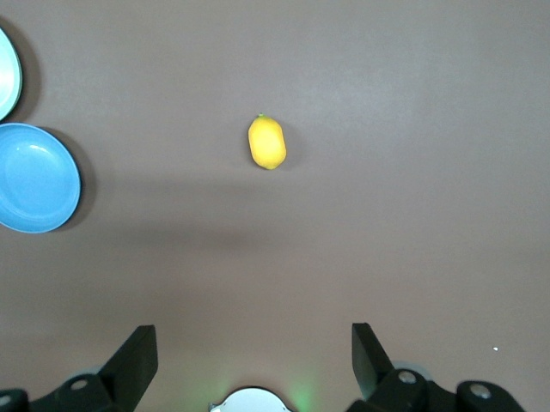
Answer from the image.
Tell me the distance from the viewpoint to the spot at (x=473, y=125). (in cm) Number only. -> 56.4
How far away from the viewer does the spot at (x=178, y=188) sit, in cm? Number only. -> 60.7
At what distance from the camera does the spot at (x=308, y=355) appear, in cm? Number only. -> 67.7
Between the spot at (x=401, y=383) and the spot at (x=229, y=278), which is nearer the lens? -> spot at (x=401, y=383)
What's the 3D distance the spot at (x=229, y=278) to the spot at (x=385, y=231), in cm? Number only. -> 30.7
How far back from the lens is the spot at (x=245, y=270), in cm? Number only. -> 63.9
